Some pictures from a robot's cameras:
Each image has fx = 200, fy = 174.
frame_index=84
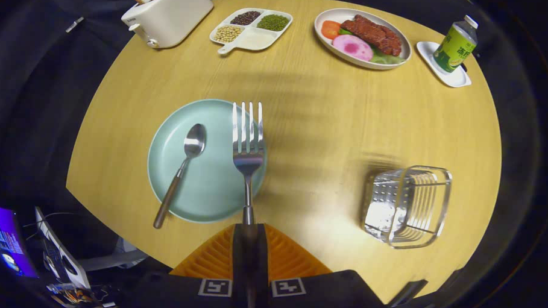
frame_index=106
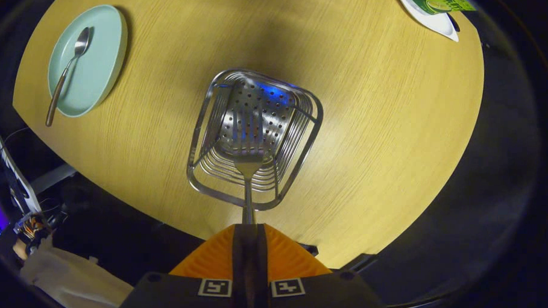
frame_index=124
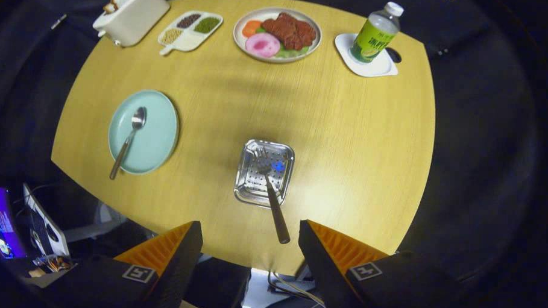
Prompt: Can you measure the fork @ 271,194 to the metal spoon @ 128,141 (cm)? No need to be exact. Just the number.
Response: 35

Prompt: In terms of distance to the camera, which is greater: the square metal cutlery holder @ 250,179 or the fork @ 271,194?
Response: square metal cutlery holder

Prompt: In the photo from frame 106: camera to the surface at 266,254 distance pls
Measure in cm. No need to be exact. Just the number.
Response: 9

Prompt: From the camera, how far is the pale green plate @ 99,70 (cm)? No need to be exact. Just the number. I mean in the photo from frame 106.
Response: 17

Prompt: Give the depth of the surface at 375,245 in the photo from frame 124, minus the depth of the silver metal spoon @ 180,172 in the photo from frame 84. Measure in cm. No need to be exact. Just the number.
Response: 7

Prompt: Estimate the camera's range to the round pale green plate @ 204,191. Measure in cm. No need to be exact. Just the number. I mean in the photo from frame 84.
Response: 29

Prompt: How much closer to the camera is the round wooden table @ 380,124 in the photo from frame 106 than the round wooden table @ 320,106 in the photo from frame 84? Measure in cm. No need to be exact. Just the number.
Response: 7

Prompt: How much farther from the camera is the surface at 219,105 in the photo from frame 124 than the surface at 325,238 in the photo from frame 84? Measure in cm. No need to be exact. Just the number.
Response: 12

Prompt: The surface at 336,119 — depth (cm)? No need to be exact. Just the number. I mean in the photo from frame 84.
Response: 29

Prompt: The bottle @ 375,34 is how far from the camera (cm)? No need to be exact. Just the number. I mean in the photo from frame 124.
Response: 25

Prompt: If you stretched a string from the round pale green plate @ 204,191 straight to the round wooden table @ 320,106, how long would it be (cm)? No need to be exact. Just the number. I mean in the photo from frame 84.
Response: 23

